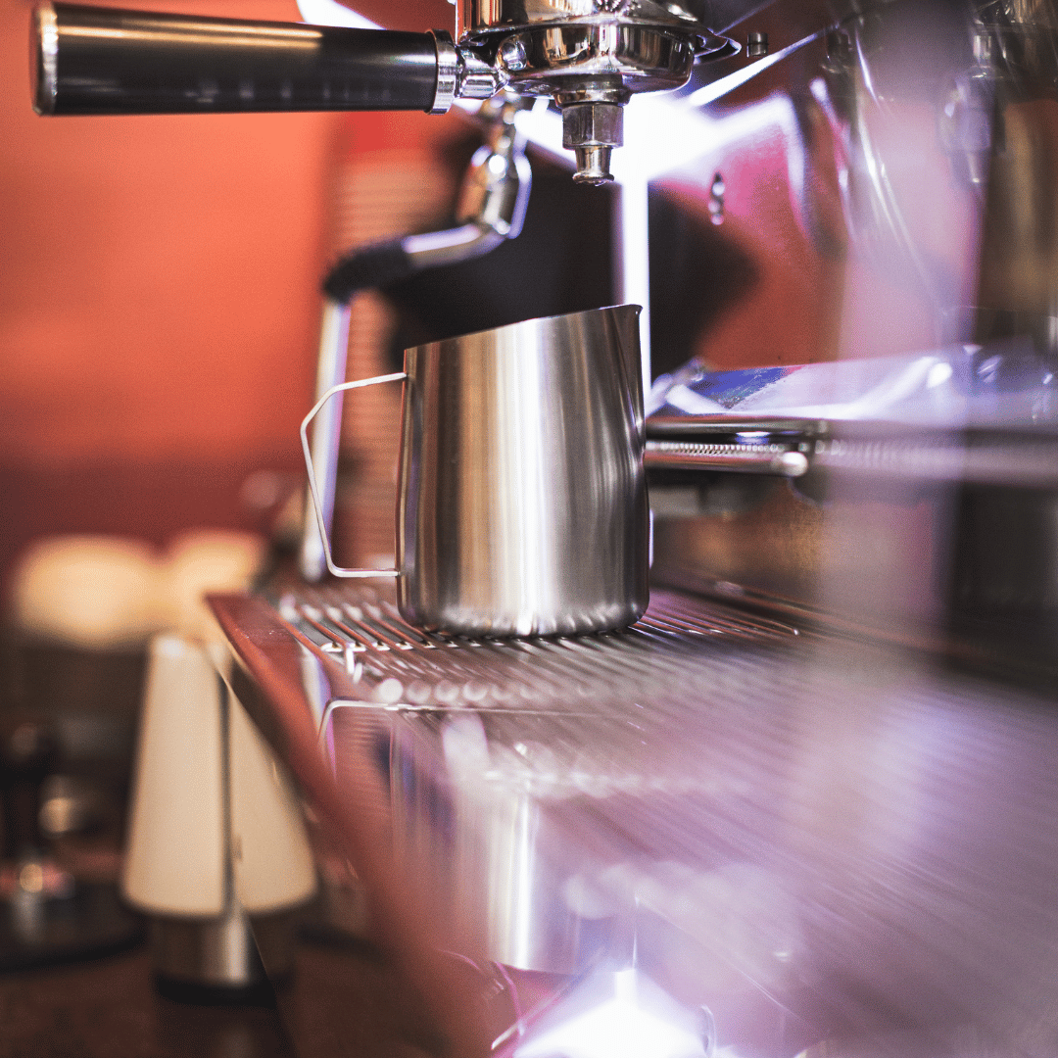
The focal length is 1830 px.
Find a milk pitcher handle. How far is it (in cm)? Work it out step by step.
Pixel: (312, 471)
Edge pixels: (333, 572), (344, 382)
Size in the image = √((344 − 333)² + (572 − 382)²) = 190 px
Physical size ≈ 6.5 cm
Distance from the camera = focal length × physical size / size in the image = 1830 × 6.5 / 190 = 62.6 cm
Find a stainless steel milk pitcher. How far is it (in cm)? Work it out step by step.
Pixel: (520, 479)
Edge pixels: (489, 635), (553, 317)
Size in the image = √((553 − 489)² + (635 − 317)²) = 324 px
Physical size ≈ 10.4 cm
Distance from the camera = focal length × physical size / size in the image = 1830 × 10.4 / 324 = 58.7 cm
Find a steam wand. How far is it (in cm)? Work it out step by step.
Pixel: (405, 261)
Edge pixels: (299, 565), (518, 100)
Size in the image = √((518 − 299)² + (565 − 100)²) = 514 px
Physical size ≈ 22.0 cm
Distance from the camera = focal length × physical size / size in the image = 1830 × 22.0 / 514 = 78.3 cm
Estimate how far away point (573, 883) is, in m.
0.38
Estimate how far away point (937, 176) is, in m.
0.56
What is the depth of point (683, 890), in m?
0.38
